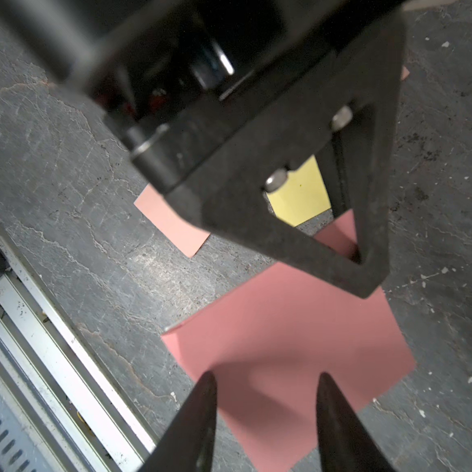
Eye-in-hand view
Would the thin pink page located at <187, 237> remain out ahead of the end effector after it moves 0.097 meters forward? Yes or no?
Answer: yes
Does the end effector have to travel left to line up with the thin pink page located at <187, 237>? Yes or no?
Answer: yes
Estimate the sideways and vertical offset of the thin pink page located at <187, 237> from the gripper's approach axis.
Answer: left: 0.077 meters / down: 0.030 meters
